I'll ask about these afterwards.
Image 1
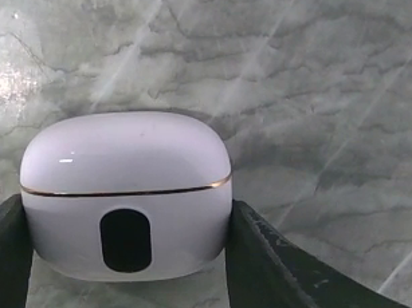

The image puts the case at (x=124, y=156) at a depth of 0.123 m.
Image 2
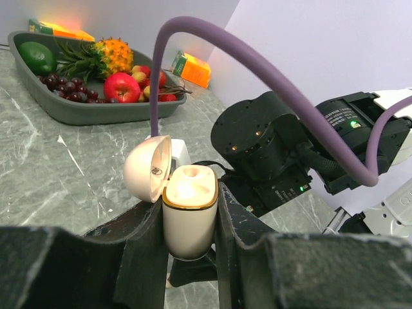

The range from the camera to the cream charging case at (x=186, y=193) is 0.106 m.
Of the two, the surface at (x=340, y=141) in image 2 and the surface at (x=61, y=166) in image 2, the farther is the surface at (x=61, y=166) in image 2.
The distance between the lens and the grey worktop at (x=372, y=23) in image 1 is 0.137 m.
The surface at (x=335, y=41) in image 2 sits 0.704 m from the camera.
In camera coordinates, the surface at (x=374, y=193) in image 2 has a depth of 0.706 m.
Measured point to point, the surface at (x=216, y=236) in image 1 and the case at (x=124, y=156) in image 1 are 0.031 m apart.
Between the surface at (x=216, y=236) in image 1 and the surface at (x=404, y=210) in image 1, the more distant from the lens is the surface at (x=404, y=210) in image 1.
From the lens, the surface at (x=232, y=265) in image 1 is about 0.136 m away.
